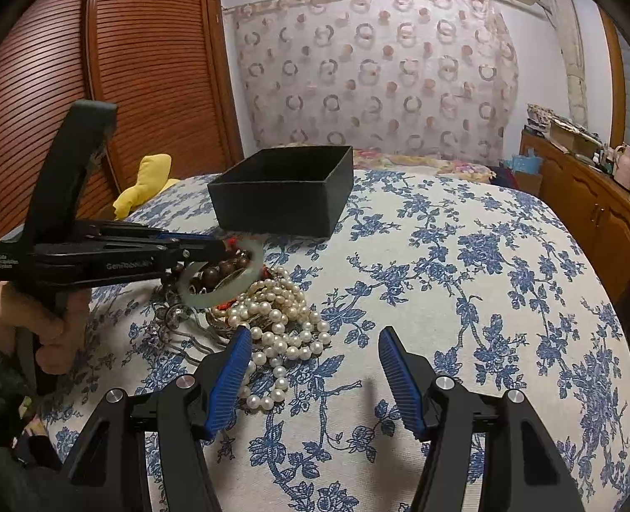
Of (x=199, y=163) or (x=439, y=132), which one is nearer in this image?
(x=199, y=163)

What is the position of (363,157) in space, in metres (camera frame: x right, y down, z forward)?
(0.261, -0.537, 1.310)

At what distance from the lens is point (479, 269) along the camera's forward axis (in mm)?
185

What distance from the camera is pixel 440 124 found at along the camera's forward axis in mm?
1670

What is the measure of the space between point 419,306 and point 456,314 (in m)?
0.03

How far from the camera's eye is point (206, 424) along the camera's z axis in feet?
0.19

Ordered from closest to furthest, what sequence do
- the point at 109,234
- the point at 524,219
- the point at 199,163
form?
the point at 109,234, the point at 524,219, the point at 199,163

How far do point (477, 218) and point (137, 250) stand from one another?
0.31m

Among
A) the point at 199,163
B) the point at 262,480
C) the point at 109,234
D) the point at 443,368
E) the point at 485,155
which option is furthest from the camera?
the point at 485,155

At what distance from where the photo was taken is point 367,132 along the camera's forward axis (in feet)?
6.26

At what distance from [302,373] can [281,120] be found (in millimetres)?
2308

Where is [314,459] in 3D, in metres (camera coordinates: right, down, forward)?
(0.000, 0.098, 0.096)

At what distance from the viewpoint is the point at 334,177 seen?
0.753 ft

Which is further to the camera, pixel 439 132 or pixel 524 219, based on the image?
pixel 439 132

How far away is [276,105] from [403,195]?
6.980 ft

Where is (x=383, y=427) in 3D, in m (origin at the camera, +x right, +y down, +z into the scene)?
(0.035, 0.086, 0.106)

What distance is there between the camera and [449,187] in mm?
316

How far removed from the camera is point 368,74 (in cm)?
161.2

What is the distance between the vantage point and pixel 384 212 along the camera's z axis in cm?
27.2

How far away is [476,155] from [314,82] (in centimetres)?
143.7

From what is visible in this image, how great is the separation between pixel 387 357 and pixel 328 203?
0.15 meters

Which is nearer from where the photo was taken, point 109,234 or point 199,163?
point 109,234

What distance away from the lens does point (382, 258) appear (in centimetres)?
21.1
